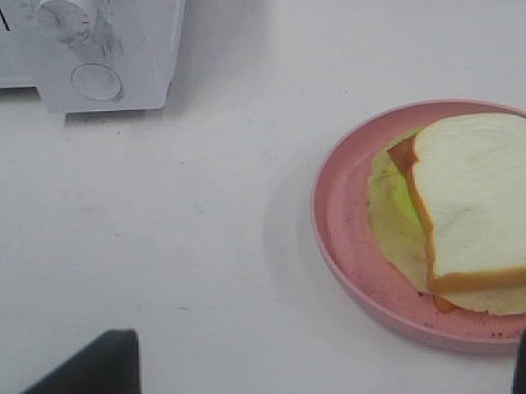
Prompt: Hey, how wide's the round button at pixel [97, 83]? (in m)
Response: 0.036

